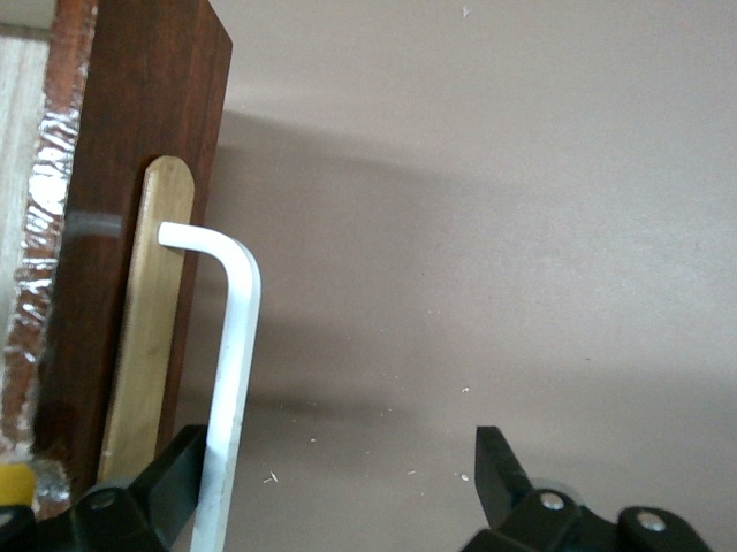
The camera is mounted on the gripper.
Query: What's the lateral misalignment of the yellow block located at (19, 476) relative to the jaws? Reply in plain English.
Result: Seen from the wrist camera, the yellow block located at (19, 476) is offset from the fingertips by 8.0cm left.
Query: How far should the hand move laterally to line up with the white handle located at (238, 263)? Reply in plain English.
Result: The lateral move that lines the hand up with the white handle located at (238, 263) is 3.0cm left.
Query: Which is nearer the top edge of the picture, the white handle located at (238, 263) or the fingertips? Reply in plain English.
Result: The white handle located at (238, 263) is nearer the top of the picture than the fingertips.
